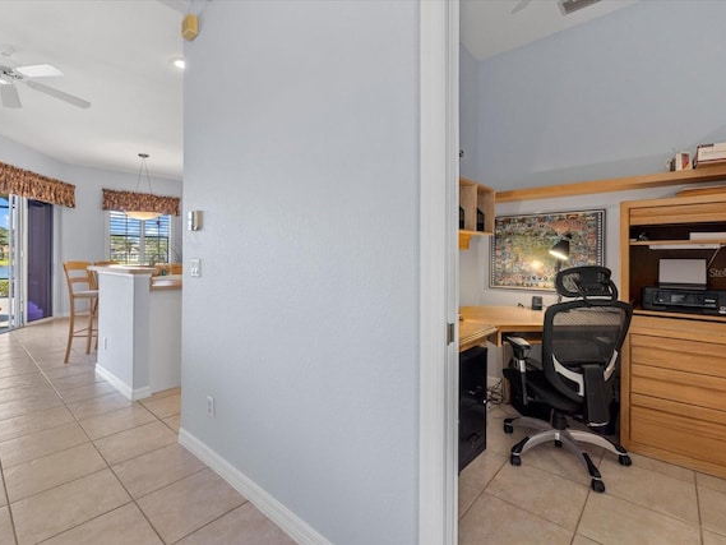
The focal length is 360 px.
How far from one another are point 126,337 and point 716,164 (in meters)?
4.15

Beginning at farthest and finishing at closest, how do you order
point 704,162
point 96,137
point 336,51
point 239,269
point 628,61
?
point 96,137 > point 628,61 > point 704,162 > point 239,269 > point 336,51

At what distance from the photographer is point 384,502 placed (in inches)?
47.0

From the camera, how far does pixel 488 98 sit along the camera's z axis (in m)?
3.43

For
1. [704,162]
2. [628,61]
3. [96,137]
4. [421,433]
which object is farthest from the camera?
[96,137]

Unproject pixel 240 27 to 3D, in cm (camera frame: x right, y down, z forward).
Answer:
(-60, -119, 174)

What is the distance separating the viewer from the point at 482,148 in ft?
11.4

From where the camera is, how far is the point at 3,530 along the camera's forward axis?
147cm

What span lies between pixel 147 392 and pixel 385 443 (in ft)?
8.34

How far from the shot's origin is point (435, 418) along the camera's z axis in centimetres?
109

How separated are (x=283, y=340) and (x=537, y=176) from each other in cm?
271

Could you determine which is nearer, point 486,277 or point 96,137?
point 486,277

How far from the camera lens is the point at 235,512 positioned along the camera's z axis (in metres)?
1.63

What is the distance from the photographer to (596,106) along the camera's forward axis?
289cm

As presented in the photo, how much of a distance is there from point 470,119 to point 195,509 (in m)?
3.51

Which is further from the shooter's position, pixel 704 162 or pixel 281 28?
pixel 704 162

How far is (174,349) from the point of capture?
10.1 feet

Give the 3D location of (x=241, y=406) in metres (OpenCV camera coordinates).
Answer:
(-0.60, 0.66, 1.75)

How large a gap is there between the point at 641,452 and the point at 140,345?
3518 mm

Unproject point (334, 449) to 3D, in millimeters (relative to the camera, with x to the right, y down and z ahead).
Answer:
(-107, 659, 1340)

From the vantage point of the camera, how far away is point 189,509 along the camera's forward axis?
1631 millimetres

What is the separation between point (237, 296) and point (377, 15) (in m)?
1.30

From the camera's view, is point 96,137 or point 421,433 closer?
point 421,433
